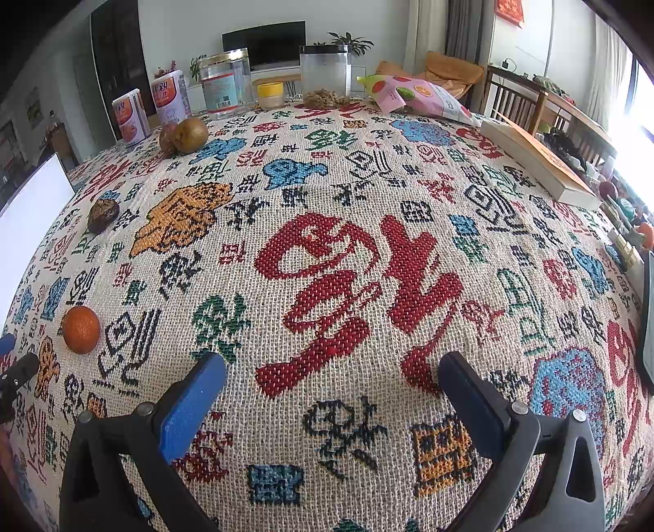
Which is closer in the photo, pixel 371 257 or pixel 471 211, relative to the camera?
pixel 371 257

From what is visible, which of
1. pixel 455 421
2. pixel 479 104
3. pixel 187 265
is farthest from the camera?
pixel 479 104

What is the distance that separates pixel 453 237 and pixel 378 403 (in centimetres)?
12.4

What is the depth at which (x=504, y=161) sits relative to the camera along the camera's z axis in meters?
0.256

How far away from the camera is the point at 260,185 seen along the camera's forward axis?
0.202 meters

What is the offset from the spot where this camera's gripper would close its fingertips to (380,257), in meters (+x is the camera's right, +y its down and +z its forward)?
(0.029, -0.051, 0.021)

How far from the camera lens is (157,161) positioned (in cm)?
26.4

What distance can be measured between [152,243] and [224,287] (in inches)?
3.55

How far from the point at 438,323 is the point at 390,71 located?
6.912ft

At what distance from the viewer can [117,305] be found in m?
0.128

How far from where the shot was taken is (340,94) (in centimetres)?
33.4

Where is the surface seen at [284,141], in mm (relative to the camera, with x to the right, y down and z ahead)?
(-54, -164, 260)

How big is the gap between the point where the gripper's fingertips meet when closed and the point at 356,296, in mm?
32

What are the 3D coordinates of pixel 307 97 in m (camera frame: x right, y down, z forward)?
(-0.039, -0.312, 0.342)

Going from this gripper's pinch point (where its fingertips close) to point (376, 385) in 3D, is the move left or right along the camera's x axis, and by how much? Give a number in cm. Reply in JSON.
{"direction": "right", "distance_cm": 2.0}

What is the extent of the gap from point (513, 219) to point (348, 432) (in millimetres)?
215

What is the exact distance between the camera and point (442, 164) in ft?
0.758

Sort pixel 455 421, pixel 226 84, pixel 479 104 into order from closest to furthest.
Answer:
pixel 455 421 < pixel 226 84 < pixel 479 104

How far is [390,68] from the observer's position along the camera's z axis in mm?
1383

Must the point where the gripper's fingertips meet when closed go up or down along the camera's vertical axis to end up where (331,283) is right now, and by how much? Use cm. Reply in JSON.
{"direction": "up", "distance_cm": 3.5}

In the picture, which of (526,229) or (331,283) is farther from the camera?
(526,229)

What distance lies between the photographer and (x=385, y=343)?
0.118m

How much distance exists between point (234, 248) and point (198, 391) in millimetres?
101

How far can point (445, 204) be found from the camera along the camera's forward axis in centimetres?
18.3

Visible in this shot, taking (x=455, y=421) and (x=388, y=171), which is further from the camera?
(x=388, y=171)

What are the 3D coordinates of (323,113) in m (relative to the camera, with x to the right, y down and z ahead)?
(-0.011, -0.260, 0.328)

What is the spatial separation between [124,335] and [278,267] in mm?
112
